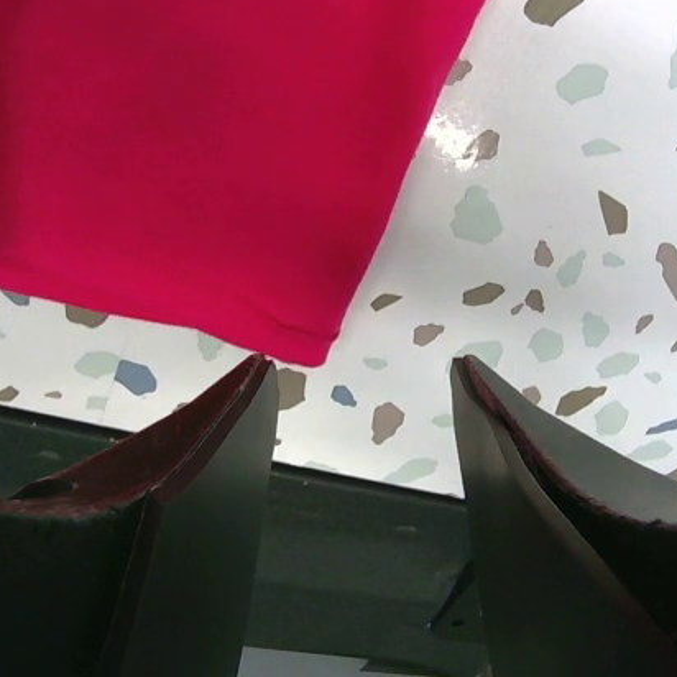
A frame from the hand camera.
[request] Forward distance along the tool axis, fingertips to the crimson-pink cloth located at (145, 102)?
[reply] I'd say 5.6 cm.
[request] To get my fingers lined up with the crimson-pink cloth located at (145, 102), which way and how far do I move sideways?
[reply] From here, 5.4 cm to the left.
